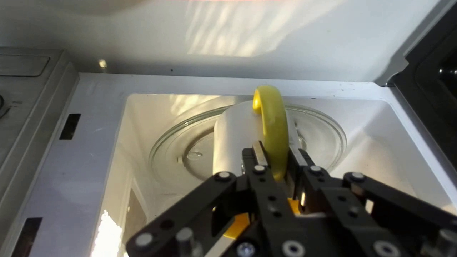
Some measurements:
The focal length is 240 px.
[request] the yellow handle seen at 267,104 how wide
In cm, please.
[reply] ~1.6 cm
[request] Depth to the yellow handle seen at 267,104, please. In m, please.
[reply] ~0.163 m
